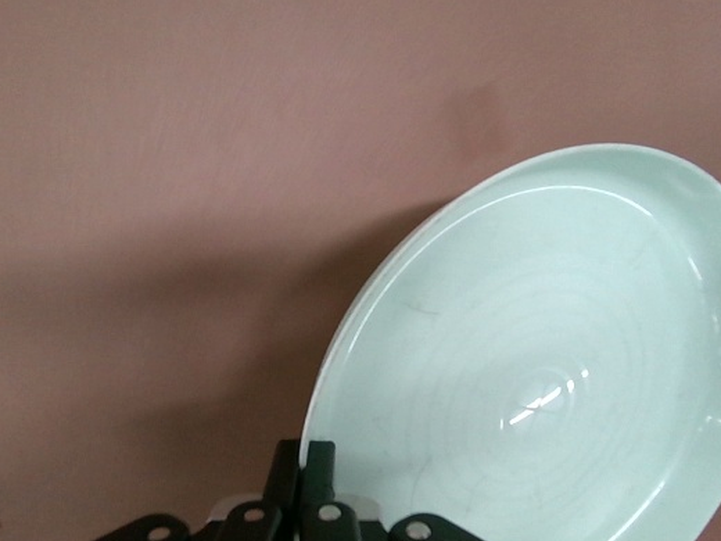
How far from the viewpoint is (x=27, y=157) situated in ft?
0.599

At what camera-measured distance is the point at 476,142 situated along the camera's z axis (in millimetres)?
222

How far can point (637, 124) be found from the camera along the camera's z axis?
0.785 ft

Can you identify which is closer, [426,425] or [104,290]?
[426,425]

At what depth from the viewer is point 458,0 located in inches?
8.32

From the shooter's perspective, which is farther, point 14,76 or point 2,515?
point 2,515

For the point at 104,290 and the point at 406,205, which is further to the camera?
the point at 406,205

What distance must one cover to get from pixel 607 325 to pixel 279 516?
0.428 feet

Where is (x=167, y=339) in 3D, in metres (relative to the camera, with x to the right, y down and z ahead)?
(-0.075, 0.027, 0.204)

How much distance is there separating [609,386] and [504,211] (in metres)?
0.083

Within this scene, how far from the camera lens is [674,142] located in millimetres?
245

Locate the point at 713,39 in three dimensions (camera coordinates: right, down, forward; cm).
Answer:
(15.5, -10.2, 24.2)

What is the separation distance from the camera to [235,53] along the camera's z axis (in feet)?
0.637

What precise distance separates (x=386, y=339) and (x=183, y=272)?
0.087 meters

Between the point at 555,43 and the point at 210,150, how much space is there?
147 mm

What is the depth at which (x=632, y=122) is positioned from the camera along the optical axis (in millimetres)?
239

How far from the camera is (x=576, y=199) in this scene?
0.559ft

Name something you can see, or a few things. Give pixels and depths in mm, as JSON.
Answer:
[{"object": "green plate", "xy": [553, 373], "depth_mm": 187}]
